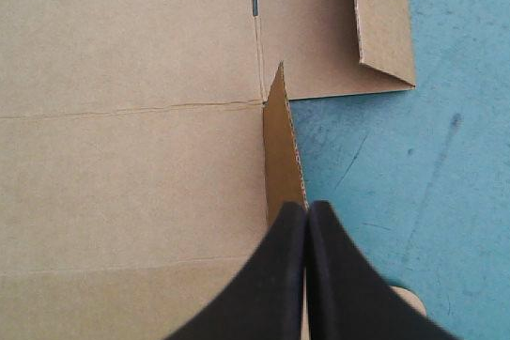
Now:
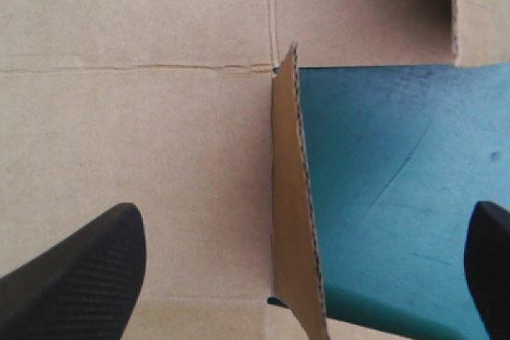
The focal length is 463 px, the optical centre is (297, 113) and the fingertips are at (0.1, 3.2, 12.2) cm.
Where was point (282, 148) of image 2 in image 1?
[273, 137]
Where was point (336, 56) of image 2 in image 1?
[304, 91]
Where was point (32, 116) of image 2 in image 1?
[95, 143]
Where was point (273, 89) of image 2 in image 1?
[264, 114]
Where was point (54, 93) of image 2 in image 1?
[112, 127]
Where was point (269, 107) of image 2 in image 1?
[261, 126]
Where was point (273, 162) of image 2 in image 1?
[266, 160]
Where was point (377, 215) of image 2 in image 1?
[337, 198]
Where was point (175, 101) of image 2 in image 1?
[197, 127]
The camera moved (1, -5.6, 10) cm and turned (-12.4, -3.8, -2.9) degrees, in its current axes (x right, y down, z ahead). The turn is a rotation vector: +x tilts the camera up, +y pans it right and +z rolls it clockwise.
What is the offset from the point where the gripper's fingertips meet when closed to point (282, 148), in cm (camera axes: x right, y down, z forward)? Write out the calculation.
Same point in image 1: (273, 137)
Lens distortion: small
Corrected for the turn = (273, 137) rotated by (12.4, 3.8, 2.9) degrees = (305, 36)
Disparity in y = 36 - 148 = -112 px
Pixels from centre = 36 - 113 = -77 px
Depth = (focal length * move down - pixels from centre * move ahead) / disparity = (463 * (-5.6) - (-77) * 10) / (-112) = (-2592.8 - (-770)) / (-112) = -1822.8 / (-112) = 16.3 cm
Right of the camera = (x - centre x) * depth / focal length = (282 - 297) * 16.3 / 463 = -0.5 cm
Down from the camera = (y - centre y) * depth / focal length = (148 - 113) * 16.3 / 463 = 1.2 cm
From the fingertips = (right, down, depth) - fingertips = (-0.5, 1.2, 16.3) - (0.1, 3.2, 12.2) = (-0.6, -2.0, 4.1) cm
Between the fingers? no
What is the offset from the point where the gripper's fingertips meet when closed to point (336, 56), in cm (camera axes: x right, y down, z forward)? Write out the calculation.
Same point in image 1: (304, 91)
Lens distortion: small
Corrected for the turn = (304, 91) rotated by (12.4, 3.8, 2.9) degrees = (339, -11)
Disparity in y = -11 - 56 = -67 px
Pixels from centre = -11 - 113 = -124 px
Depth = (focal length * move down - pixels from centre * move ahead) / disparity = (463 * (-5.6) - (-124) * 10) / (-67) = (-2592.8 - (-1240)) / (-67) = -1352.8 / (-67) = 20.2 cm
Right of the camera = (x - centre x) * depth / focal length = (336 - 297) * 20.2 / 463 = 1.7 cm
Down from the camera = (y - centre y) * depth / focal length = (56 - 113) * 20.2 / 463 = -2.5 cm
From the fingertips = (right, down, depth) - fingertips = (1.7, -2.5, 20.2) - (0.1, 3.2, 12.2) = (1.6, -5.7, 8.0) cm
Between the fingers? no
